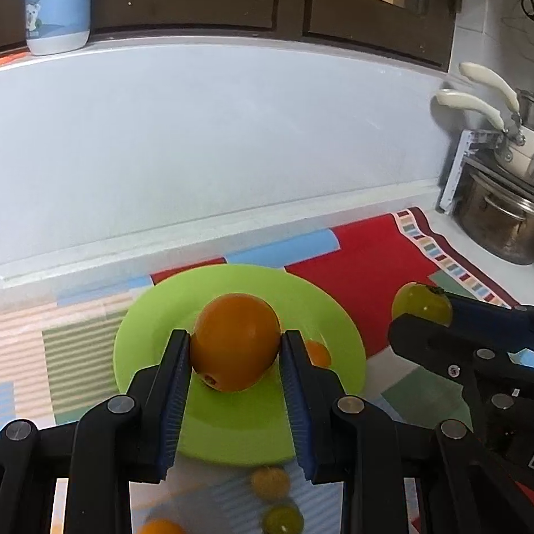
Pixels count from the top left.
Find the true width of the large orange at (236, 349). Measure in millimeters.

30 millimeters

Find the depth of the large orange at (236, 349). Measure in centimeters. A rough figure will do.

11 centimeters

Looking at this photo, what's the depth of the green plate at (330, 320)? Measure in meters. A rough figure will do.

0.32 meters

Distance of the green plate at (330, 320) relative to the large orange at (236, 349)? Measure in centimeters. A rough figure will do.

24 centimeters

